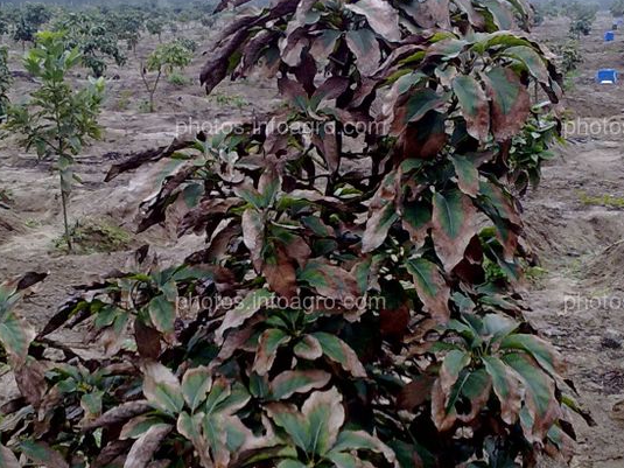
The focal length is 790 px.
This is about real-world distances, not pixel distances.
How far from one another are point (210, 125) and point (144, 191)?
1200 centimetres

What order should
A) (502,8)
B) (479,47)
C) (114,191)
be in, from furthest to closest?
1. (114,191)
2. (502,8)
3. (479,47)

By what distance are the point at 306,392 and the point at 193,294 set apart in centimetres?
50

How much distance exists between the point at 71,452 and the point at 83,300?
1.52 ft

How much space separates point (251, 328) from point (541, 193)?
8.15 m

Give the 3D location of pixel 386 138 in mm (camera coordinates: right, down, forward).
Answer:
(179, -227, 1940)

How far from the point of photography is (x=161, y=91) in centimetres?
1905

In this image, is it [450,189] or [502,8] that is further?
[502,8]

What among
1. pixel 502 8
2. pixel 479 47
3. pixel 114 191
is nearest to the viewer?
pixel 479 47

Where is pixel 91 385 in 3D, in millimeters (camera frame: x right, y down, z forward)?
(-588, 404, 2066)

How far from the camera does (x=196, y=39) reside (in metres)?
32.7

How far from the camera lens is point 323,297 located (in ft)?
5.84

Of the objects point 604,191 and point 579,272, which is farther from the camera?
point 604,191

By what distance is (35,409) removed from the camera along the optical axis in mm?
1896

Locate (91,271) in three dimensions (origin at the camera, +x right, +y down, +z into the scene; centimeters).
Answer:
(-187, 32, 666)

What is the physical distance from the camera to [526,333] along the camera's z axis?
193 centimetres

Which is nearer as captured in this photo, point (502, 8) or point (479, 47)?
point (479, 47)

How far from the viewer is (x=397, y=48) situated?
73.9 inches

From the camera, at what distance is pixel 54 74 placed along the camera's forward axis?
6.94 m

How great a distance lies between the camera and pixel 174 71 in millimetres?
22756

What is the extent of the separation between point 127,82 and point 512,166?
17.6 metres

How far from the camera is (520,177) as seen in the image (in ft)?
18.7

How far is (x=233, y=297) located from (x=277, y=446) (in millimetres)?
549
